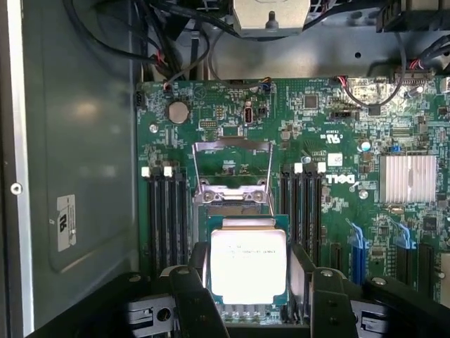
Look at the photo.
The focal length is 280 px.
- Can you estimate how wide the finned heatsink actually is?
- approx. 0.046 metres
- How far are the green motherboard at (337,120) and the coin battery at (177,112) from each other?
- approx. 0.146 metres
